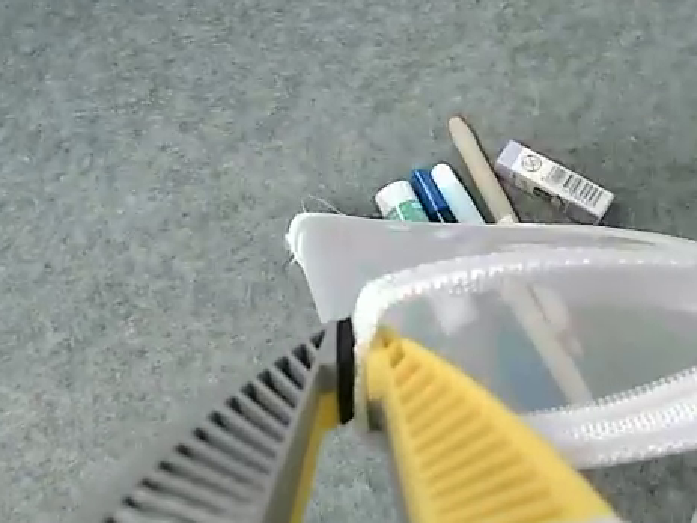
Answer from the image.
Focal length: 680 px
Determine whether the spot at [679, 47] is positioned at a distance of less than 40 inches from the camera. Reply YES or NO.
YES
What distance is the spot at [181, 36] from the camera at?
around 15.6 inches
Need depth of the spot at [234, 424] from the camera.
around 4.0 inches
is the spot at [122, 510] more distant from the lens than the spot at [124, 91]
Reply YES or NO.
NO
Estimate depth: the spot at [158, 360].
around 13.3 inches
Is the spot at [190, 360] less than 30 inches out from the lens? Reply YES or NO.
YES
